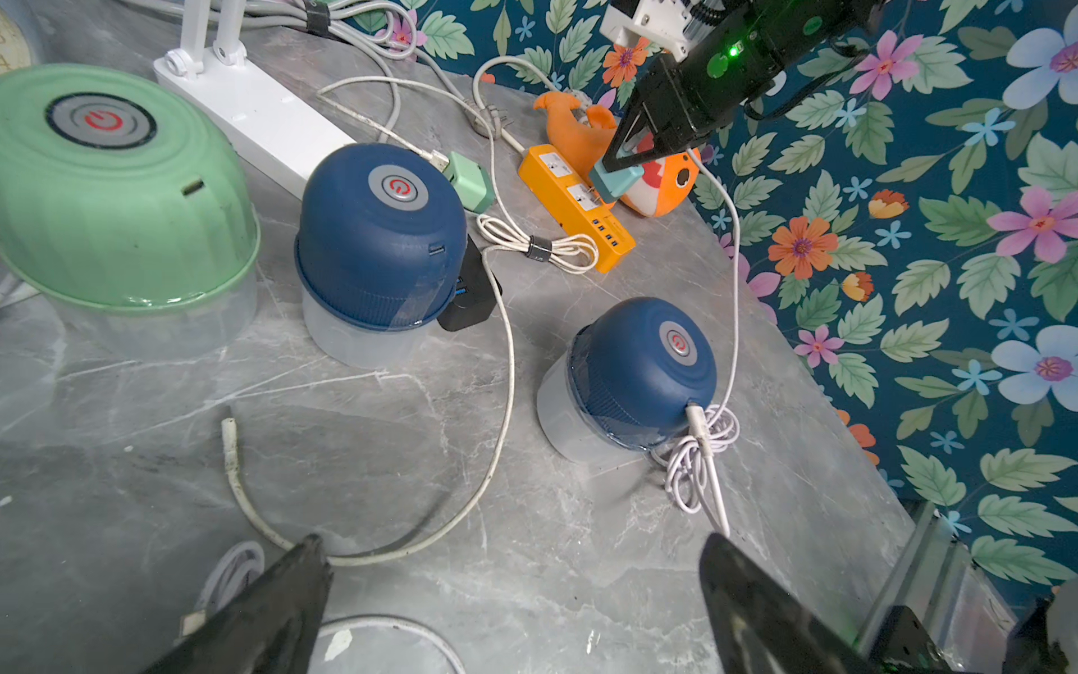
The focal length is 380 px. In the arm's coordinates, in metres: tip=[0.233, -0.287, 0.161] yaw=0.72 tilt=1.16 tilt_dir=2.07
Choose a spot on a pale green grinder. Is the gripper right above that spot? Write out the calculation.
Pale green grinder: at (117, 191)
Where the gripper would land: (399, 599)
Error right in the image ≈ -0.142 m
Error up in the image ≈ 0.105 m
Image right, in the arm's axes = (cos(yaw), sin(yaw)) = (cos(0.72), sin(0.72)) = (0.752, 0.659)
Image up, in the arm's axes = (-sin(yaw), cos(yaw)) = (-0.659, 0.752)
Move = error right * image right + error up * image up = -0.142 * (0.752, 0.659) + 0.105 * (-0.659, 0.752) = (-0.176, -0.015) m
Target = tip + move = (0.233, -0.287) + (-0.176, -0.015) = (0.057, -0.302) m
Distance to move = sqrt((-0.176)^2 + (-0.015)^2) = 0.177 m
Lined up (within 0.02 m)? 0.177 >= 0.02, so no
